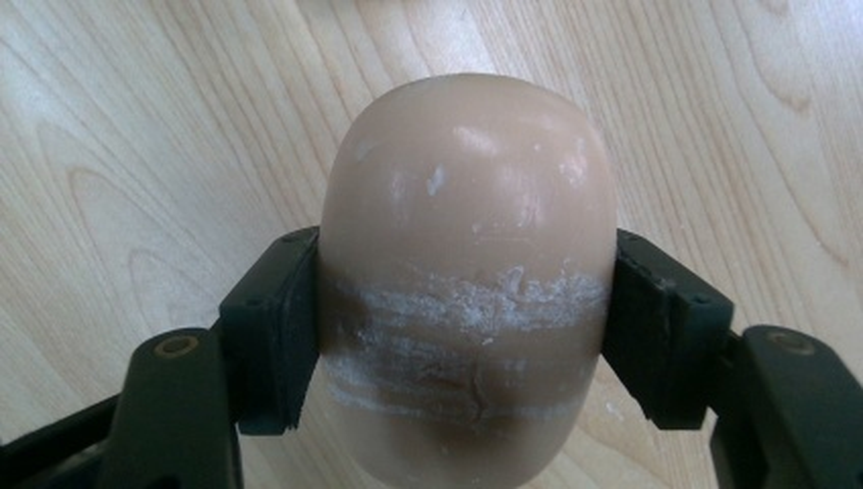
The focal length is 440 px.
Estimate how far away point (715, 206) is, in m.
0.15
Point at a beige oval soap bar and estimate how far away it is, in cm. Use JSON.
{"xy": [465, 267], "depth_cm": 6.5}
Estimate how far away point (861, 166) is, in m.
0.15
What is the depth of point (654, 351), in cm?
7.3
